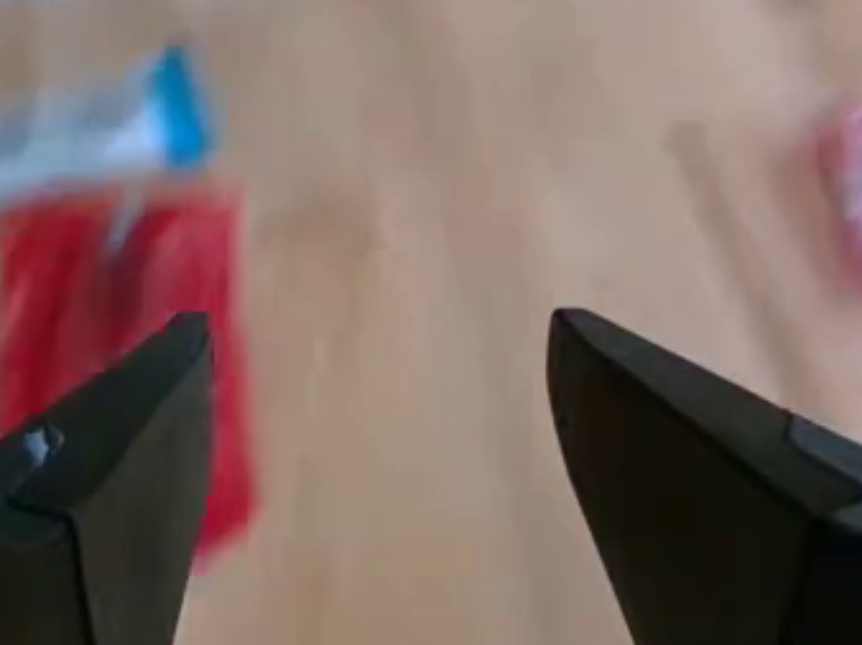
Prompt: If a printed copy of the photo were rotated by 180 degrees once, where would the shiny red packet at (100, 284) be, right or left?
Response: right

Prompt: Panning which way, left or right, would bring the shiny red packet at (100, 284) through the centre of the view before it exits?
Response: left

